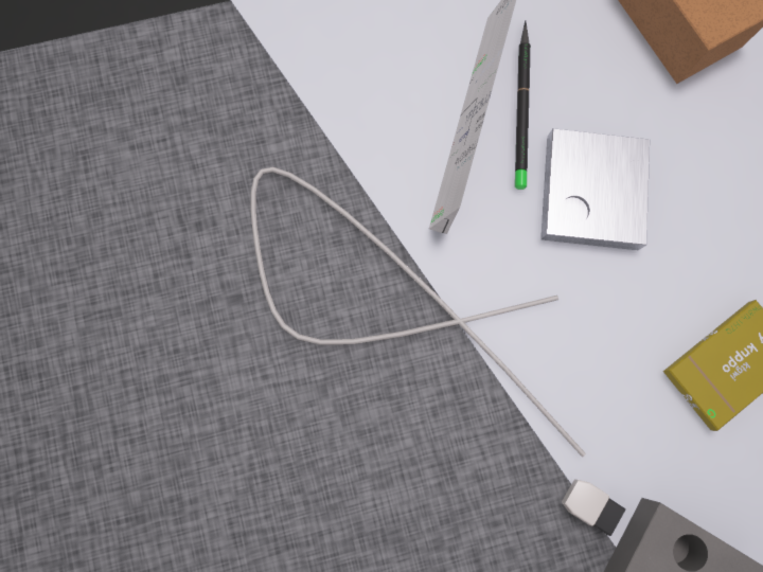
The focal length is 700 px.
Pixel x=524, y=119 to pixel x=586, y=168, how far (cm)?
4.9
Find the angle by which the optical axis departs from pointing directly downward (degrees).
11
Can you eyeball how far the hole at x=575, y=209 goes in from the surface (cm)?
0.5
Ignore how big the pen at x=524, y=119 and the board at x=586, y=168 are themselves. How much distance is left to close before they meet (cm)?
1.1
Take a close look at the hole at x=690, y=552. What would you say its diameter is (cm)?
1.9
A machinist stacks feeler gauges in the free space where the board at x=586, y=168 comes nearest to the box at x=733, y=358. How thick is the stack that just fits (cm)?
6.4
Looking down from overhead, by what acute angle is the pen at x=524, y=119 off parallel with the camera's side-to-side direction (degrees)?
86
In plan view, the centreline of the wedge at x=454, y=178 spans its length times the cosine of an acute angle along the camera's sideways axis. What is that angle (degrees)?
74
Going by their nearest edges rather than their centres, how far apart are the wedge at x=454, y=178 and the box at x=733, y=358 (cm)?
15.0
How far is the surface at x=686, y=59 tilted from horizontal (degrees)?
90
